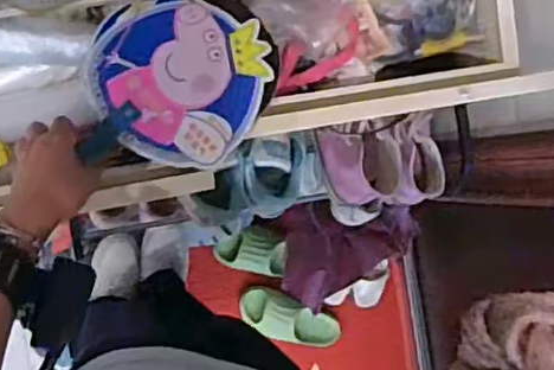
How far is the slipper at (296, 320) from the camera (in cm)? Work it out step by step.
Edge pixels: (239, 298), (336, 342)
Physical size parallel to the image plane ≈ 25.6 cm
Size in the image = √((336 - 239)² + (342 - 298)²) = 107 px
Focal length ≈ 700 px
Depth = focal length × physical size / size in the image = 700 × 25.6 / 107 = 167.5 cm
